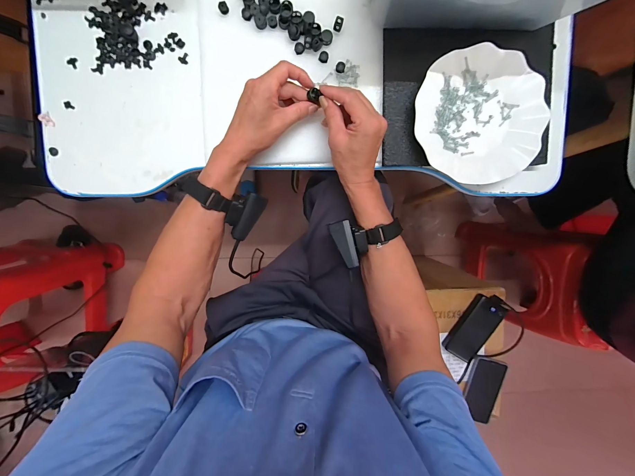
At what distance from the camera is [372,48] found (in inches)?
15.52

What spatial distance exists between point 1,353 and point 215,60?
0.892 metres

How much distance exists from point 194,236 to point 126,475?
234mm

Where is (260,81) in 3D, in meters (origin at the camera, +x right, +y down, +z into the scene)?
(-0.068, -0.189, 0.324)

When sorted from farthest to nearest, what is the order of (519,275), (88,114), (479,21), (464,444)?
(519,275) → (88,114) → (479,21) → (464,444)

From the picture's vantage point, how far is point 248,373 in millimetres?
301

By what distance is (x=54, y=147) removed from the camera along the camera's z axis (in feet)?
1.321

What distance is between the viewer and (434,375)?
1.019 feet

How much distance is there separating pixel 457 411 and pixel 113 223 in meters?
1.313

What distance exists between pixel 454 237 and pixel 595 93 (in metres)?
0.579

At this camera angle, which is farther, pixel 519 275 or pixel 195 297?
pixel 519 275

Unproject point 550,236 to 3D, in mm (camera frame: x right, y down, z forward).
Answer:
(642, -4, 743)

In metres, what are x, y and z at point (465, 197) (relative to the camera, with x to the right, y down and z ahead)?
(0.566, -0.157, 1.028)

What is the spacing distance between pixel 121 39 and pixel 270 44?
0.706 feet

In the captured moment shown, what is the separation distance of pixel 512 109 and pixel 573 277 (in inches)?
20.21

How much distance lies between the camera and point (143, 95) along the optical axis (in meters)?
0.401

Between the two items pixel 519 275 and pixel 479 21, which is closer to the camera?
pixel 479 21

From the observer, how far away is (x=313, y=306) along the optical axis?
1.581ft

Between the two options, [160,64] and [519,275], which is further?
[519,275]

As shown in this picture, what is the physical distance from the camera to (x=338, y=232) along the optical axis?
37.9cm

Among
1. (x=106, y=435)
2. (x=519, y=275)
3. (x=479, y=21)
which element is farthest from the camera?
(x=519, y=275)

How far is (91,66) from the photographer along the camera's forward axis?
391mm

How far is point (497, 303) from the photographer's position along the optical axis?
0.625 metres
